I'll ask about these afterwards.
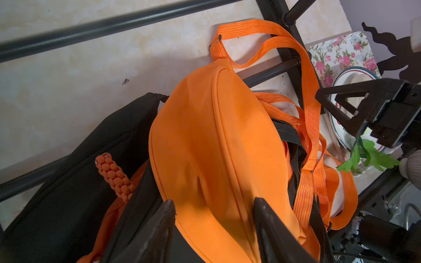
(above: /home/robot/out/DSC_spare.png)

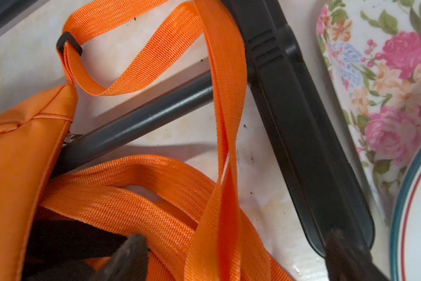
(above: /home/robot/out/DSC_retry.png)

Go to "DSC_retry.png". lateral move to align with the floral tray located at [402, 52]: 0.101 m to the right
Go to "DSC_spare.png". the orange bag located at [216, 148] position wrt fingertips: 0.003 m to the right, then 0.031 m up, then 0.020 m forward
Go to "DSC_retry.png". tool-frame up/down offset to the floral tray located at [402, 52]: 0.050 m up
